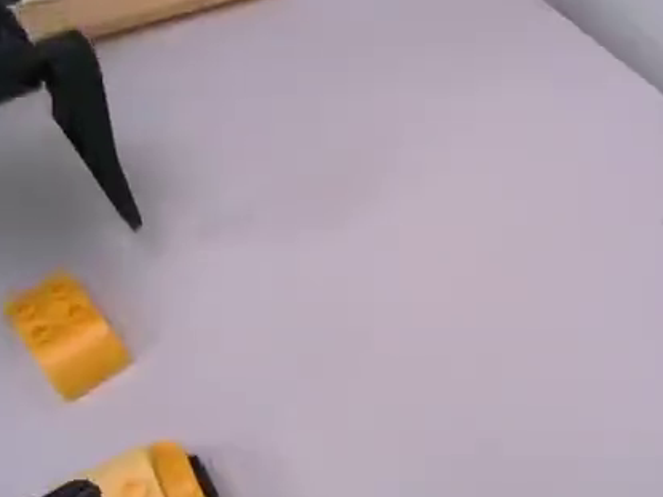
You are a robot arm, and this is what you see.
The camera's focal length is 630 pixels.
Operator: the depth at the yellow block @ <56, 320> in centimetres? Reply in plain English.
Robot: The yellow block @ <56, 320> appears at a camera distance of 27.8 centimetres.
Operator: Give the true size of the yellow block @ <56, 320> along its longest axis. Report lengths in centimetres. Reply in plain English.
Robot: In the real world, the longest dimension of the yellow block @ <56, 320> is about 5.4 centimetres.
